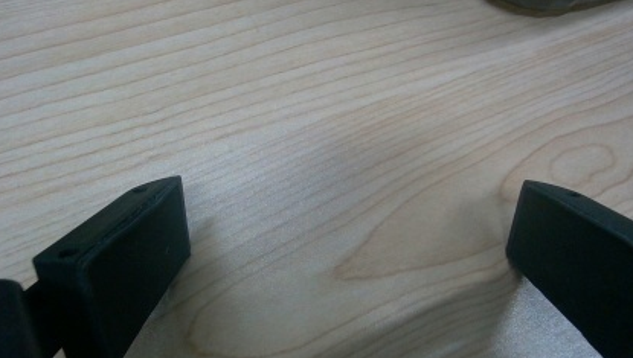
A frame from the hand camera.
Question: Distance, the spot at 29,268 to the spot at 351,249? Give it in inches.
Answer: 3.6 inches.

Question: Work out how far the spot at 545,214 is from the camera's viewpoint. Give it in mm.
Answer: 73 millimeters.

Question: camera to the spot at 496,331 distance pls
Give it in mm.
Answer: 88 millimeters.

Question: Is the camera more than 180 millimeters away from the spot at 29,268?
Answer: No.

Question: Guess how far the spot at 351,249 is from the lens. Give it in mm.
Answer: 97 millimeters.

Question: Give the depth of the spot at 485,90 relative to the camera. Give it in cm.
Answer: 12.2 centimeters.

